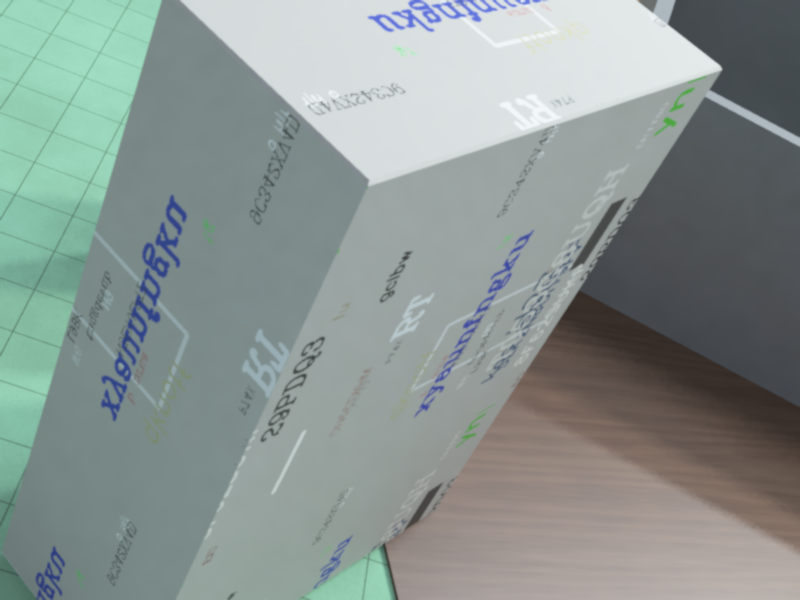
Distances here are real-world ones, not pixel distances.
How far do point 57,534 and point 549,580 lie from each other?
0.192 m

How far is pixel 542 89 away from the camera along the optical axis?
28.6cm

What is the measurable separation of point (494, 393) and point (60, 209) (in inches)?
8.37

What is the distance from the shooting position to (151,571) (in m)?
0.326

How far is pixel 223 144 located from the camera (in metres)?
0.257

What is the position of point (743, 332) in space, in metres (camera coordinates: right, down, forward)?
(0.166, 0.016, 0.590)

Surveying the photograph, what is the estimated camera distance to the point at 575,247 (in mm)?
355

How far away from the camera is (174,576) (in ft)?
1.048

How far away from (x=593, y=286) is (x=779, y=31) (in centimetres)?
21.4

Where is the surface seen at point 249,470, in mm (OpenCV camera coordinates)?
(-36, 41, 294)

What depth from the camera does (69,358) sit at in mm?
322

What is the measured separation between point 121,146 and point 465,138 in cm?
8.1

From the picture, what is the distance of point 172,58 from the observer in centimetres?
26.0

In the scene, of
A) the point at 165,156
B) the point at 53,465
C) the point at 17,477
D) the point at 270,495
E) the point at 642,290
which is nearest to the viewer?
the point at 165,156

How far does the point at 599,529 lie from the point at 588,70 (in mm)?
242

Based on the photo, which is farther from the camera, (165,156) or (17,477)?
(17,477)

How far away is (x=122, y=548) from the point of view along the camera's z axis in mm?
333

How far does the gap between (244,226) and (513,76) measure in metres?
0.074

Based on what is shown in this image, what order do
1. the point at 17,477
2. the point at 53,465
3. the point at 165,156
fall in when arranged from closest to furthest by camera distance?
the point at 165,156
the point at 53,465
the point at 17,477

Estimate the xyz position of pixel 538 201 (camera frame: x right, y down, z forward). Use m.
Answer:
(0.035, -0.025, 0.306)

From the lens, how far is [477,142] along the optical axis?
25.8 cm

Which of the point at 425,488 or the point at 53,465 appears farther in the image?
the point at 425,488

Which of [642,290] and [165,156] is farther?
[642,290]
